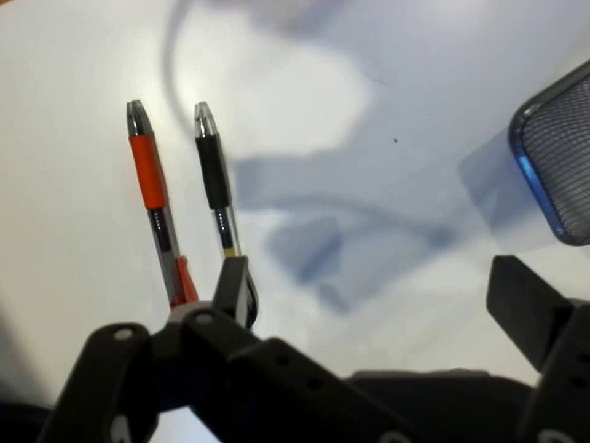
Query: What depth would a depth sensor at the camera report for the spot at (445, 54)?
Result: Around 0.23 metres.
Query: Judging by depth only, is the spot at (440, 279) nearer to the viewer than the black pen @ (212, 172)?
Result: Nope.
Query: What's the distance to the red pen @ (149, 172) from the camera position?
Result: Around 0.23 metres.
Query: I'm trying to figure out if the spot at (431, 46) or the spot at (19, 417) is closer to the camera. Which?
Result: The spot at (431, 46).
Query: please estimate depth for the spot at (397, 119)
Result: Around 0.24 metres.
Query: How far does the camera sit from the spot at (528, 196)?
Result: Around 0.26 metres.
